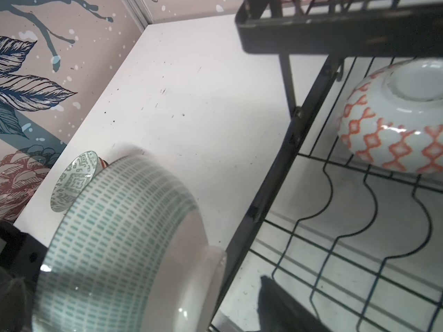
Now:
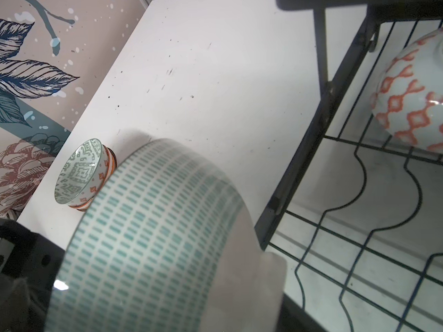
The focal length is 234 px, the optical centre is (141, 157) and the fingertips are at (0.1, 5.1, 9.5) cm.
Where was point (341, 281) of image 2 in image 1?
[311, 283]
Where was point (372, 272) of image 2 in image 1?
[339, 275]
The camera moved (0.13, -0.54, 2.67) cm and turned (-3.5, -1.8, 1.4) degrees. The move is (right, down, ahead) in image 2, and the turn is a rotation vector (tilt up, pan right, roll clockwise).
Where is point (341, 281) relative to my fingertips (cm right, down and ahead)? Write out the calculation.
In image 1: (311, 283)
Lens distortion: small
Corrected for the turn = (311, 283) rotated by (3.5, 1.8, -1.4) degrees = (320, 264)
Shift in x = 320 − 341 = -21 px
Pixels from centre = 320 − 141 = 179 px
Depth = (focal length × move right − pixels from centre × move ahead) ÷ shift = (234 × 0.13 − 179 × 2.67) ÷ (-21) = (30.42 − 477.93) ÷ (-21) = -447.51 ÷ (-21) = 21.3 cm
Right of the camera ≈ 18.3 cm
Down from the camera ≈ 10.6 cm
From the fingertips = (right, down, depth) − fingertips = (18.3, 10.6, 21.3) − (0.1, 5.1, 9.5) = (18.2, 5.5, 11.8) cm
Between the fingers? no
